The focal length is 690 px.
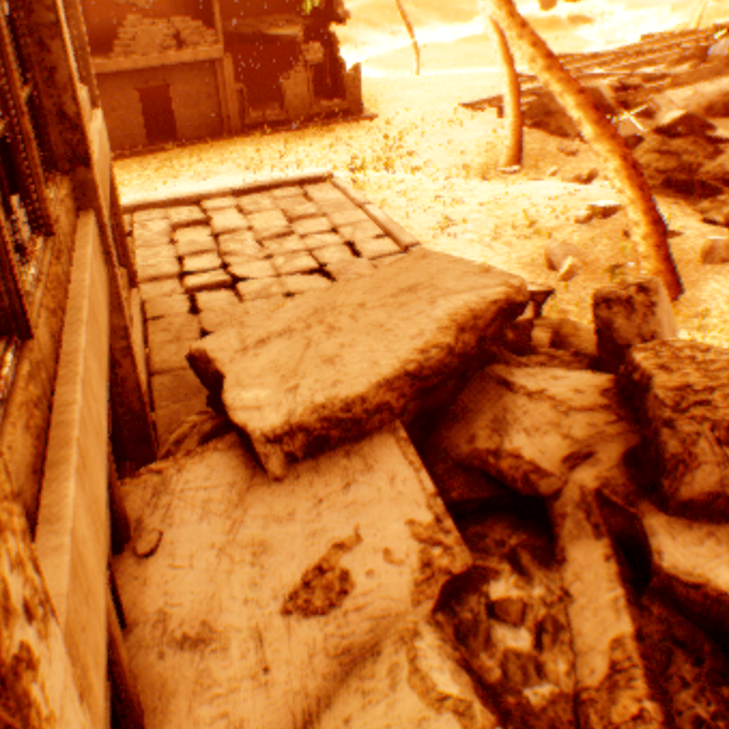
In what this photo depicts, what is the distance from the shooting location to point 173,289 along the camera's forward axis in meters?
12.1

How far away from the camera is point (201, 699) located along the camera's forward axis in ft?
15.5

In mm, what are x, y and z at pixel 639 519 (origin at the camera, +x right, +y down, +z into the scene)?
(1706, 926, 4799)

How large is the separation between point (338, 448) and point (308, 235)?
893 centimetres

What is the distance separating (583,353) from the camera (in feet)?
25.5

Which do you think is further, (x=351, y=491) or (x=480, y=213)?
(x=480, y=213)

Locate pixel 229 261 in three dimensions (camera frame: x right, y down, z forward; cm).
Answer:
(-267, -205, 1302)

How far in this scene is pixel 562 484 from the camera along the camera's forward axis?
5.26 meters

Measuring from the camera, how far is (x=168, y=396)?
9.27m

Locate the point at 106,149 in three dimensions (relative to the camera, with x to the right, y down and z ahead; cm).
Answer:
(-373, -310, 922)

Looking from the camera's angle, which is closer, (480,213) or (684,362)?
(684,362)

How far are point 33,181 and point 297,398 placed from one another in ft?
9.12

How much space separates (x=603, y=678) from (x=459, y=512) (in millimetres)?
1657

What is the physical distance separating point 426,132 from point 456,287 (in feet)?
59.0

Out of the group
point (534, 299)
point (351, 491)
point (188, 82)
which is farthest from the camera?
point (188, 82)

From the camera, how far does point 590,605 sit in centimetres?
463

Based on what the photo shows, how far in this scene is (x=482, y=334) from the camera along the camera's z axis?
20.3 ft

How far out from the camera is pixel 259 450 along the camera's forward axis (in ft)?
18.6

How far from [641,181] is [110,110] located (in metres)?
18.1

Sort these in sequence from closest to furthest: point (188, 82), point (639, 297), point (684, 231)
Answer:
point (639, 297), point (684, 231), point (188, 82)

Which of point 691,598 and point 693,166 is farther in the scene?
point 693,166

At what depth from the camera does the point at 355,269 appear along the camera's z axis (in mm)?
12380

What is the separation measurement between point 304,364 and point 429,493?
1.65 m
